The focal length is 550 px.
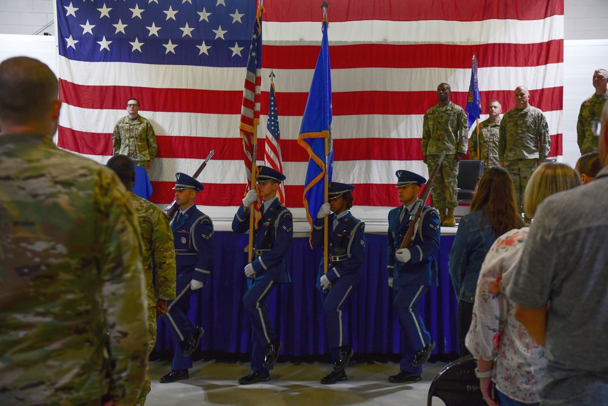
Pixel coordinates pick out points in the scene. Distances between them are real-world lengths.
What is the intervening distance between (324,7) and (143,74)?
3614 millimetres

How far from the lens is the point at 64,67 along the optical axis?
760 centimetres

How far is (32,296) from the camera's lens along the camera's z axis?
1.21 metres

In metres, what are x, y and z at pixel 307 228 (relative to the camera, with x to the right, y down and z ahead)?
(0.04, 0.27, 5.76)

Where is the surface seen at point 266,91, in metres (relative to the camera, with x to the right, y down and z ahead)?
(-0.53, -1.54, 7.65)

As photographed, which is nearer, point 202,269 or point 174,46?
point 202,269

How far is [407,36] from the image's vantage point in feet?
25.4

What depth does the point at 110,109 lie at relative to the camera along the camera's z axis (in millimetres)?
7789

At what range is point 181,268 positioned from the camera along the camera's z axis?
181 inches

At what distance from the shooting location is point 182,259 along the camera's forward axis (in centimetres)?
460

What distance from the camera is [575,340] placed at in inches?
45.6

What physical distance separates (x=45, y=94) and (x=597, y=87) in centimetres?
649

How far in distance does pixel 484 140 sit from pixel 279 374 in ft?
14.6

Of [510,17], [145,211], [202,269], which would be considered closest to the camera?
[145,211]

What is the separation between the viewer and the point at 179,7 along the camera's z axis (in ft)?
25.4

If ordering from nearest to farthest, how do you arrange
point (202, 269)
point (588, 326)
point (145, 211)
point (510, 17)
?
point (588, 326) → point (145, 211) → point (202, 269) → point (510, 17)

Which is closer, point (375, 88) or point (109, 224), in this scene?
point (109, 224)

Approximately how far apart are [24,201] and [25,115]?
213 mm

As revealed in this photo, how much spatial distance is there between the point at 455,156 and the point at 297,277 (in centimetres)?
294

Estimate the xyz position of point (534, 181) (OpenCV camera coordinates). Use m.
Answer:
(0.72, -0.07, 1.72)

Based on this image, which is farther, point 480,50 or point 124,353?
point 480,50

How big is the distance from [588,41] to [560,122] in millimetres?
1617

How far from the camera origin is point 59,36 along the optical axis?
7.54 m
